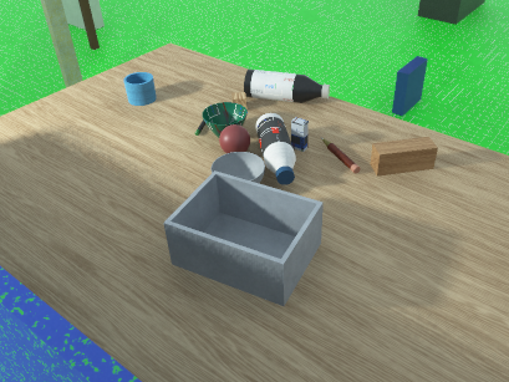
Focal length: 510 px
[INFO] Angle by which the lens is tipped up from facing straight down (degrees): 51
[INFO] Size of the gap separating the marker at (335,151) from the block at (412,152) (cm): 2.5
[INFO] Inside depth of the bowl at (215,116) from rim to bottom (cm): 4.4
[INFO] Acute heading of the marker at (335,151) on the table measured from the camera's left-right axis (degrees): 64
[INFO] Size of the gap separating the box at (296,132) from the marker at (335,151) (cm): 3.2
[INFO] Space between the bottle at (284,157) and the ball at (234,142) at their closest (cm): 1.6
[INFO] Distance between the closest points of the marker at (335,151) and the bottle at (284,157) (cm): 6.8
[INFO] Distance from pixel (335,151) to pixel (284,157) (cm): 11.9
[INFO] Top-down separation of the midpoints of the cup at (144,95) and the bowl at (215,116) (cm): 24.3
